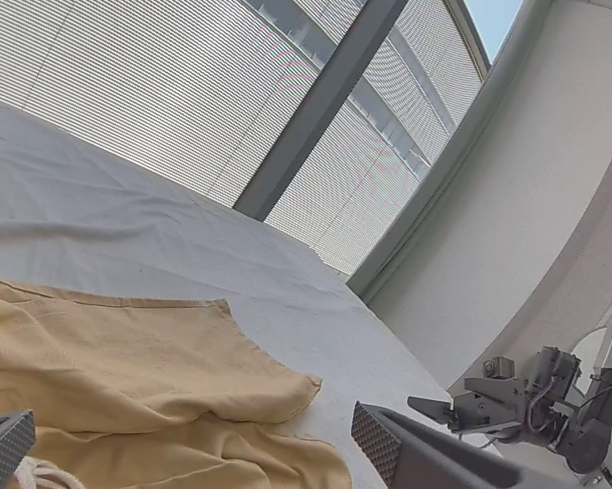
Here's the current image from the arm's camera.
[INFO] front-most of the spot at x=259, y=216, the spot at x=18, y=318: spot at x=18, y=318
[INFO] more remote of the spot at x=58, y=83 and the spot at x=44, y=459: spot at x=58, y=83
[INFO] 3D distance between the spot at x=338, y=389 and the spot at x=44, y=459 (centimetres): 52.8
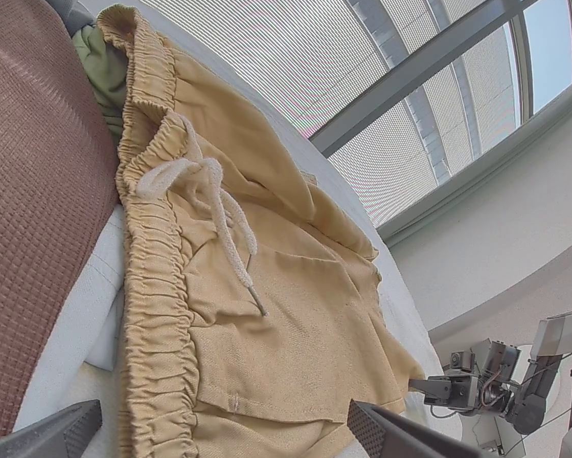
[INFO] front-most of the spot at x=17, y=286, the spot at x=95, y=328: spot at x=17, y=286
[INFO] more remote of the spot at x=301, y=86 and the spot at x=29, y=228: spot at x=301, y=86
[INFO] 3D distance between the spot at x=117, y=173 and the spot at x=301, y=86 (centimetres): 139.1
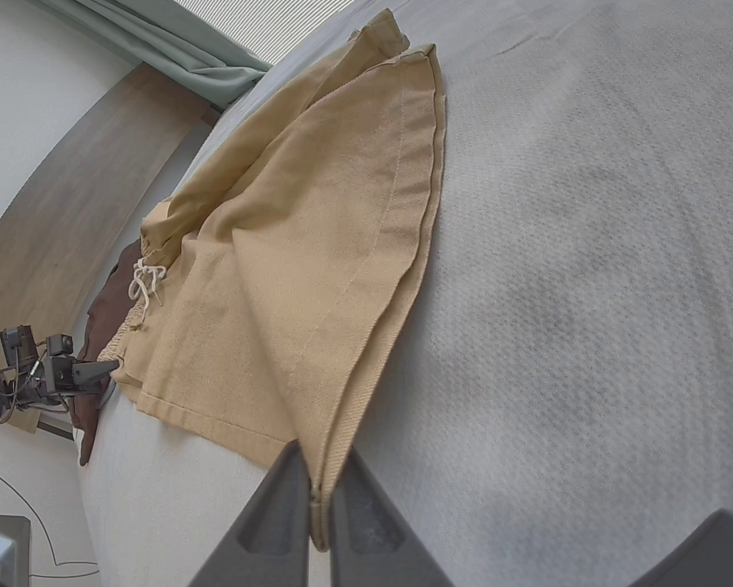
[INFO] front-most of the spot at x=147, y=142, the spot at x=398, y=353: spot at x=398, y=353
[INFO] more remote of the spot at x=145, y=516 and the spot at x=85, y=60: spot at x=85, y=60
[INFO] 3D distance between the spot at x=145, y=516 and the spot at x=85, y=60 (centimetres): 157.3
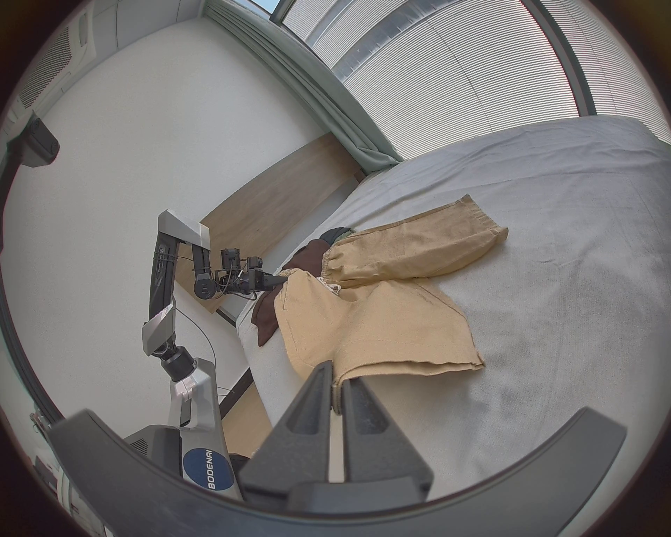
[INFO] front-most of the spot at x=349, y=209, the spot at x=390, y=255: spot at x=390, y=255
[INFO] more remote of the spot at x=247, y=325 and the spot at x=389, y=150: spot at x=389, y=150
[INFO] 3D distance between the spot at x=257, y=162 and the spot at x=349, y=209 (centimetres): 66.7
